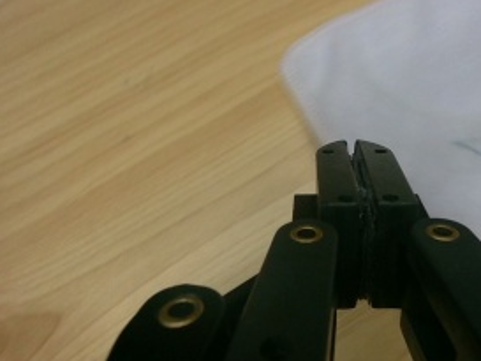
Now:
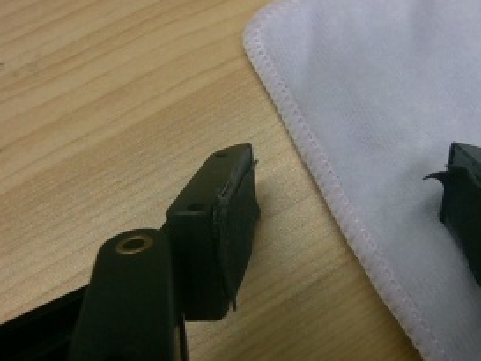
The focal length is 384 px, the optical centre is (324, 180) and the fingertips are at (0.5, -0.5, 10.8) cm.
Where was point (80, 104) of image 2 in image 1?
[179, 105]
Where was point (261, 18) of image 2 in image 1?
[291, 50]
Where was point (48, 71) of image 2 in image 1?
[157, 84]
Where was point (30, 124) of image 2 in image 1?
[147, 120]
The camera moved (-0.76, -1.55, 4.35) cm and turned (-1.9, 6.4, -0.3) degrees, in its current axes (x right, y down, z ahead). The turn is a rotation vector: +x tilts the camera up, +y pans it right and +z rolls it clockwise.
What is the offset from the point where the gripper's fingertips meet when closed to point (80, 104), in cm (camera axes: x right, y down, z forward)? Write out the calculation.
Same point in image 1: (179, 105)
Lens distortion: small
With the camera's turn undone = (179, 105) rotated by (1.9, -6.4, 0.3) degrees = (127, 87)
Shift in x = 127 - 80 = 47 px
Pixels from centre = 127 - 324 = -197 px
Depth = (focal length · move right - pixels from centre · move ahead) / shift = (384 · (-0.76) - (-197) · 4.35) / 47 = (-291.84 - (-856.95)) / 47 = 565.11 / 47 = 12.0 cm
Right of the camera = (x - centre x) · depth / focal length = (80 - 324) · 12.0 / 384 = -7.6 cm
Down from the camera = (y - centre y) · depth / focal length = (104 - 180) · 12.0 / 384 = -2.4 cm
From the fingertips = (right, down, depth) - fingertips = (-7.6, -2.4, 12.0) - (0.5, -0.5, 10.8) = (-8.1, -1.9, 1.2) cm
Between the fingers? no
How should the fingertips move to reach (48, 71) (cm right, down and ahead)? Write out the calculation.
Same point in image 1: (157, 84)
Lens distortion: small
With the camera's turn undone = (157, 84) rotated by (1.9, -6.4, 0.3) degrees = (102, 63)
Shift in x = 102 - 48 = 54 px
Pixels from centre = 102 - 324 = -222 px
Depth = (focal length · move right - pixels from centre · move ahead) / shift = (384 · (-0.76) - (-222) · 4.35) / 54 = (-291.84 - (-965.7)) / 54 = 673.86 / 54 = 12.5 cm
Right of the camera = (x - centre x) · depth / focal length = (48 - 324) · 12.5 / 384 = -9.0 cm
Down from the camera = (y - centre y) · depth / focal length = (71 - 180) · 12.5 / 384 = -3.5 cm
From the fingertips = (right, down, depth) - fingertips = (-9.0, -3.5, 12.5) - (0.5, -0.5, 10.8) = (-9.5, -3.0, 1.7) cm
Between the fingers? no
